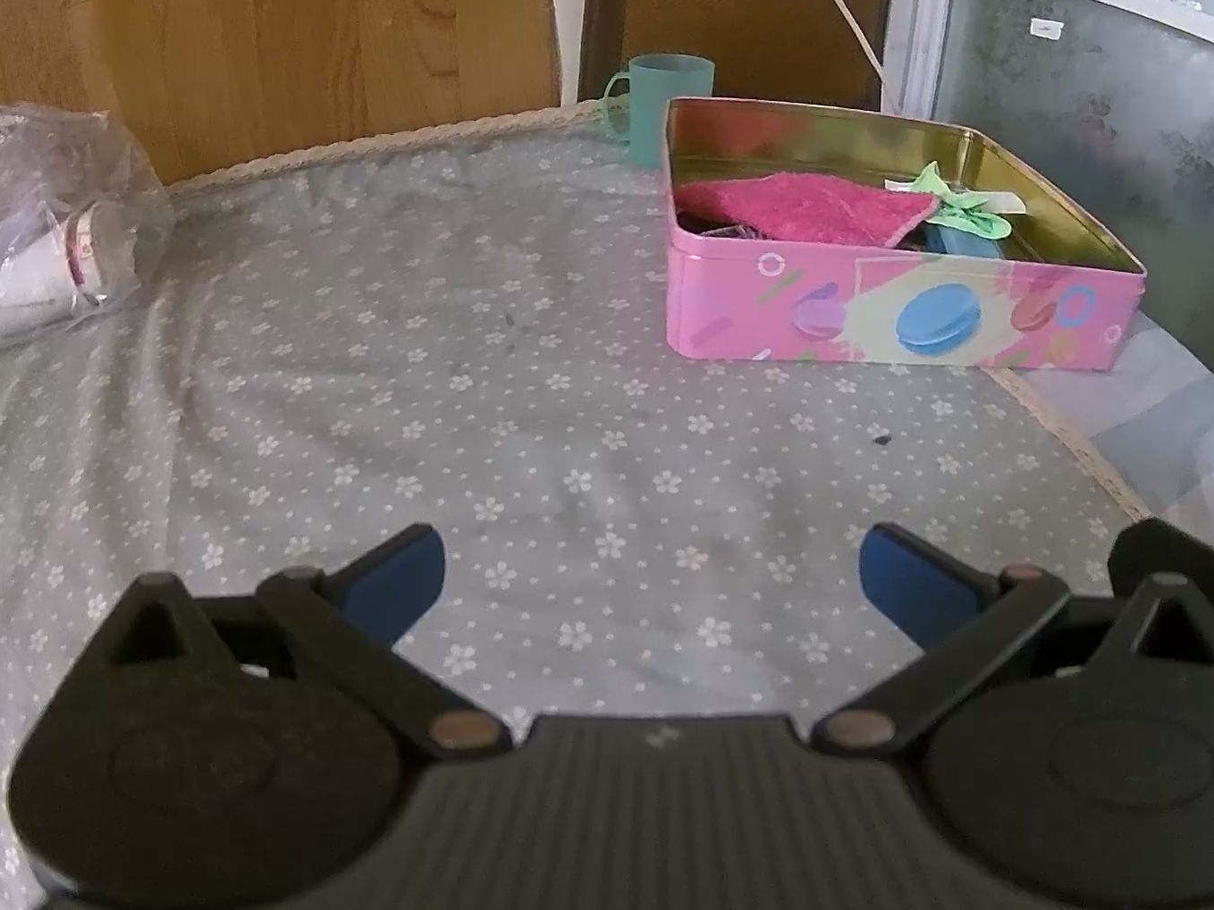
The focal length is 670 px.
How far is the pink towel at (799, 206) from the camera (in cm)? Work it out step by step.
True size ≈ 17.3 cm
Edges: (675, 199), (928, 215)
Size in pixels = sqrt((928 - 675)^2 + (215 - 199)^2) = 254 px
Depth = focal length * true size / size in pixels = 670 * 17.3 / 254 = 45.6 cm
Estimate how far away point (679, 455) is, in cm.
28.6
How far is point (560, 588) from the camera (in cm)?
23.0
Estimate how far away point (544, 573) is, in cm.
23.5
